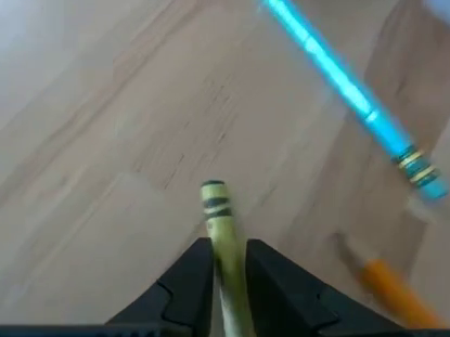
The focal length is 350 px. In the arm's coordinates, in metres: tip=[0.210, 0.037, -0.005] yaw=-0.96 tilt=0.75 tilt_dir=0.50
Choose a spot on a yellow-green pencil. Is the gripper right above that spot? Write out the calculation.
Yellow-green pencil: pixel (222, 243)
Going straight down, the gripper lands at: (234, 258)
Gap right in the image ≈ -0.003 m
Gap up in the image ≈ 0.005 m
Image right, in the arm's axes = (cos(yaw), sin(yaw)) = (cos(-0.96), sin(-0.96)) = (0.574, -0.819)
Image up, in the arm's axes = (-sin(yaw), cos(yaw)) = (0.819, 0.574)
Move = gap right · image right + gap up · image up = -0.003 · (0.574, -0.819) + 0.005 · (0.819, 0.574) = (0.002, 0.005) m
New position = tip + move = (0.210, 0.037) + (0.002, 0.005) = (0.212, 0.042) m
Distance to move = √(0.002² + 0.005²) = 0.005 m
Lined up (within 0.02 m)? 0.005 < 0.02, so yes
